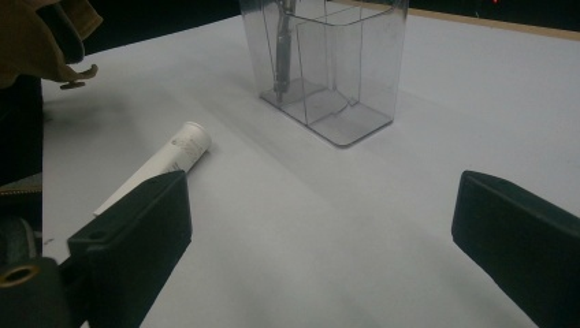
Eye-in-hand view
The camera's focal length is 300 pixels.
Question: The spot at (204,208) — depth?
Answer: It's roughly 0.189 m from the lens.

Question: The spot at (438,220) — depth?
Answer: It's roughly 0.162 m from the lens.

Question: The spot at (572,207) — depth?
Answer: It's roughly 0.160 m from the lens.

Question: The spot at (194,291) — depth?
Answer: It's roughly 0.146 m from the lens.

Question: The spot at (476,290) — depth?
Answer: It's roughly 0.131 m from the lens.

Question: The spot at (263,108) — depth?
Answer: It's roughly 0.280 m from the lens.

